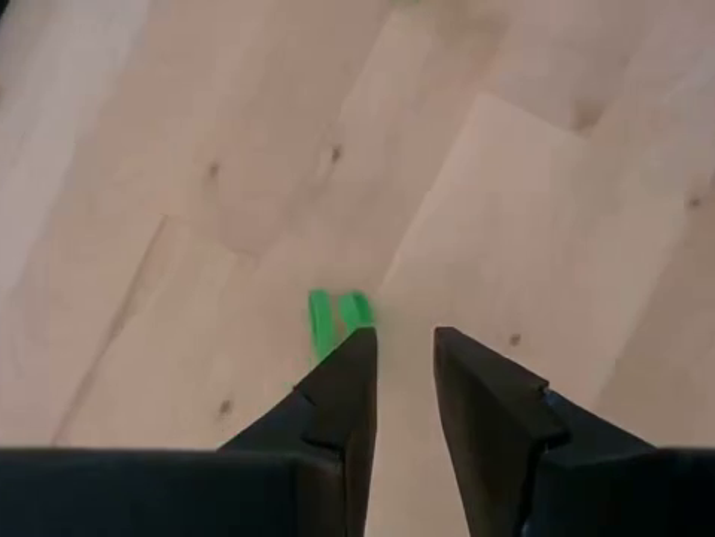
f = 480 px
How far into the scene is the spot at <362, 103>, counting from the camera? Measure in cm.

20 centimeters, roughly.

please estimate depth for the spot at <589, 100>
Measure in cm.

The camera is 19 centimeters from the spot at <589, 100>.

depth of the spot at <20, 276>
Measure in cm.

Maybe 21 centimeters.

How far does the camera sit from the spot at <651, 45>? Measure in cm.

It's 18 centimeters away.

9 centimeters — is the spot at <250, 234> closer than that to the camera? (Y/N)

N.

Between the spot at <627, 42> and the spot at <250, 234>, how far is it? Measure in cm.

The distance is about 17 centimeters.

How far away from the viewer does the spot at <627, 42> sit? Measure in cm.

Around 18 centimeters.

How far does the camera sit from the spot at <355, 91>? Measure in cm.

It's 20 centimeters away.

